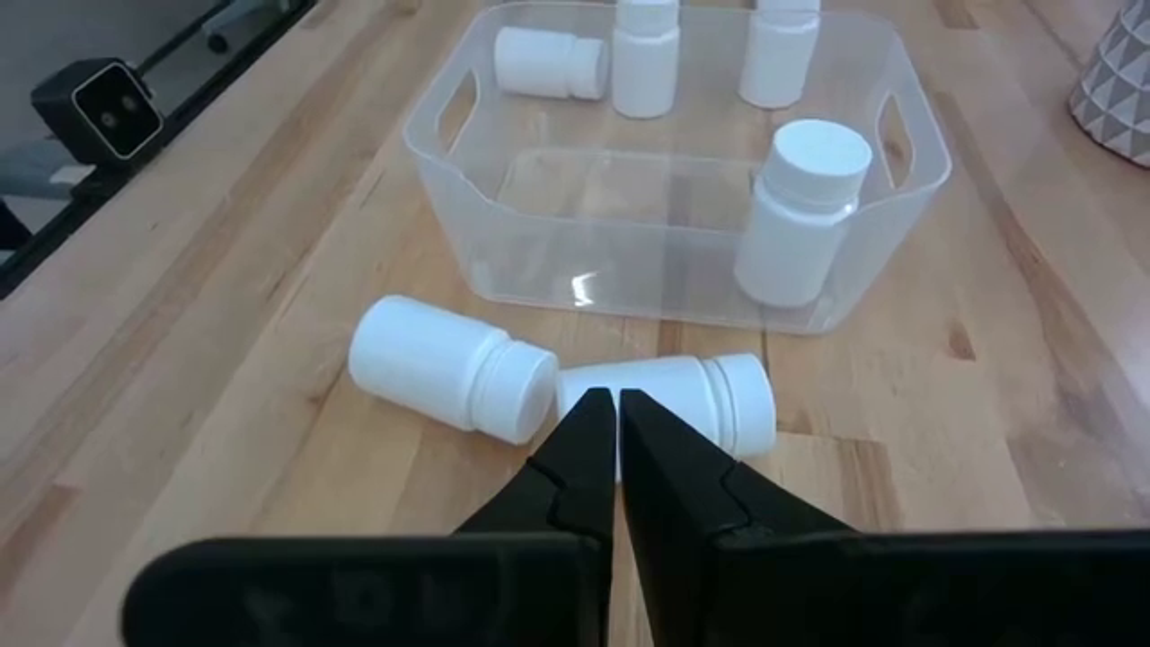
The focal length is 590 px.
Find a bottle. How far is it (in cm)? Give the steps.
Location: (433, 360)
Endpoints: (433, 416), (472, 319)
Apparent size = sqrt((472 - 433)**2 + (416 - 319)**2) = 105 px
Actual size ~ 3.7 cm
Depth = focal length * actual size / apparent size = 590 * 3.7 / 105 = 20.8 cm
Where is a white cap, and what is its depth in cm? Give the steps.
Location: (820, 155)
Endpoints: (771, 147), (863, 177)
Apparent size = sqrt((863 - 771)**2 + (177 - 147)**2) = 97 px
Actual size ~ 3.4 cm
Depth = focal length * actual size / apparent size = 590 * 3.4 / 97 = 20.7 cm
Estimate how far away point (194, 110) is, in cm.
39.5
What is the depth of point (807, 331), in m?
0.253
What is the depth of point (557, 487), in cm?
6.8
